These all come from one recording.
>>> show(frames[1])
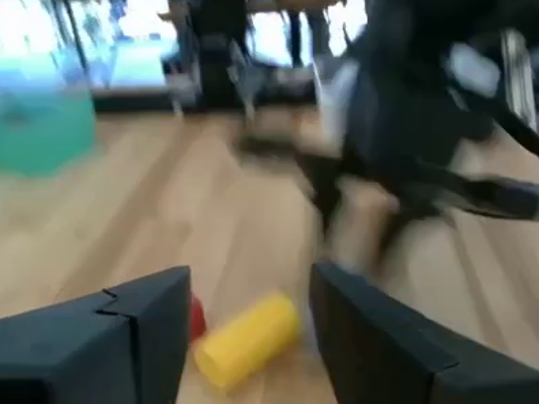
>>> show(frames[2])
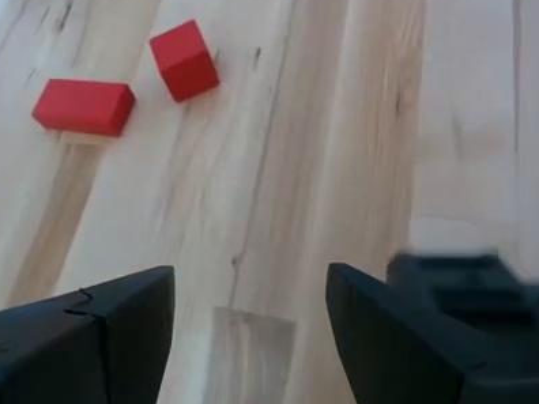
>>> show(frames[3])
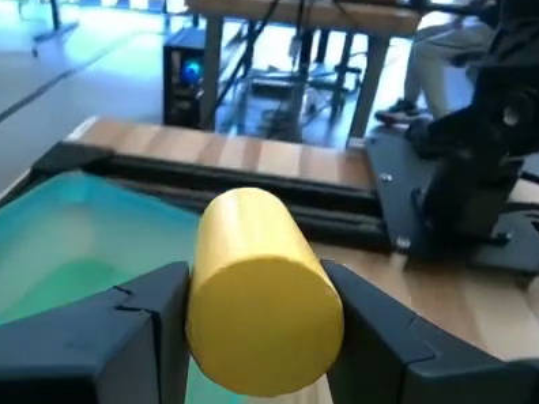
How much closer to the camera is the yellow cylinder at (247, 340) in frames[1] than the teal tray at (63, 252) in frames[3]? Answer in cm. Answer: 6.5
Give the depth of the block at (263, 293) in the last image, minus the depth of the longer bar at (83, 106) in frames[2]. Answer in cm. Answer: -18.9
